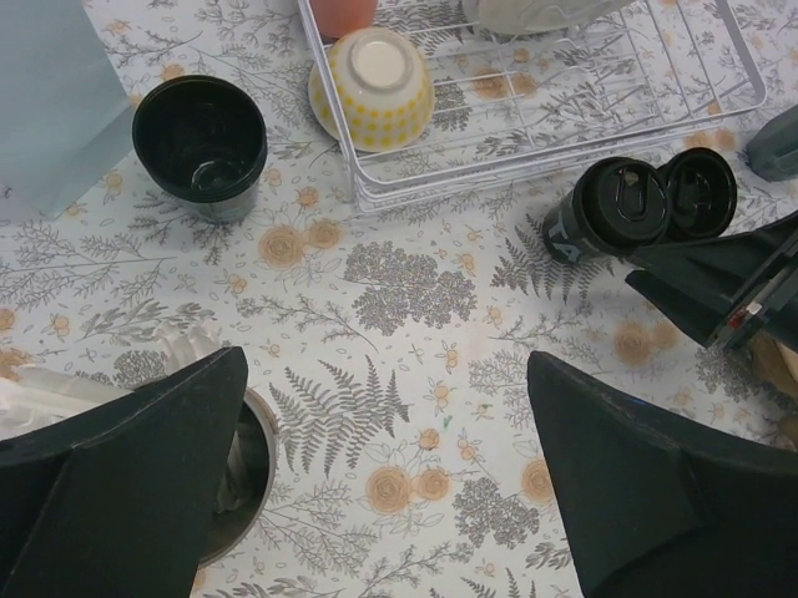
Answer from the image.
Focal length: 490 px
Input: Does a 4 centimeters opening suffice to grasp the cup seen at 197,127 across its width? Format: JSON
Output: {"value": false}
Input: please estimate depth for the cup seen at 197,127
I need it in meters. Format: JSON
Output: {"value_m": 0.388}
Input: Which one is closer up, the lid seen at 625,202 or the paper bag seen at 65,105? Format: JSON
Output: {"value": "paper bag"}
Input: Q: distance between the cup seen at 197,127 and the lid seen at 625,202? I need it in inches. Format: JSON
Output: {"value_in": 14.0}
